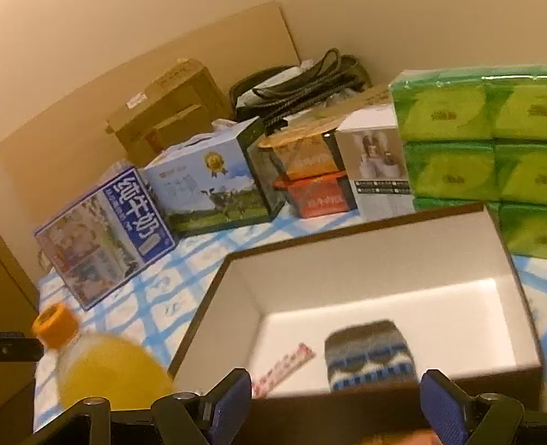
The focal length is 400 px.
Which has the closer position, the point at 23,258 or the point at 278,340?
the point at 278,340

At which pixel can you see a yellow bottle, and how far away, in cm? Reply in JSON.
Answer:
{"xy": [102, 366], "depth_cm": 24.9}

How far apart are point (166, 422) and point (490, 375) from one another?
0.245 m

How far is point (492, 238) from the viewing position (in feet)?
1.367

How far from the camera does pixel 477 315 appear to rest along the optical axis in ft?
1.429

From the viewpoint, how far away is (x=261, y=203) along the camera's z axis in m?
0.873

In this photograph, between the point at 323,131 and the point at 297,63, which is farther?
the point at 297,63

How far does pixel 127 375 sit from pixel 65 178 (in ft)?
5.012

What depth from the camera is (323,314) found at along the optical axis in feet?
1.808

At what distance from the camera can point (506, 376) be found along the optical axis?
0.236 meters

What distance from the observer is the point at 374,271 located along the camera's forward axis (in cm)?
51.2

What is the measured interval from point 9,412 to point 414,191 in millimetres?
2063

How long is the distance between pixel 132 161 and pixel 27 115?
0.554m

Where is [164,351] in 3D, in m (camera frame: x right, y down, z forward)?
(-0.181, 0.202, 0.627)

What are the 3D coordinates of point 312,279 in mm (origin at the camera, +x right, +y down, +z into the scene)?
(52, 76, 543)

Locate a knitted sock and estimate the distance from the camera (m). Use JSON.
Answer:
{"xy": [368, 355], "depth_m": 0.425}

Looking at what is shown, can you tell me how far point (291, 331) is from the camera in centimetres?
54.7

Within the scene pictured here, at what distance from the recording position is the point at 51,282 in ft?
3.861

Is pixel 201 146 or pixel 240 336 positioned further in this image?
pixel 201 146

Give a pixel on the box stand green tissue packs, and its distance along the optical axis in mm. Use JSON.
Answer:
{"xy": [496, 163], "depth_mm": 458}
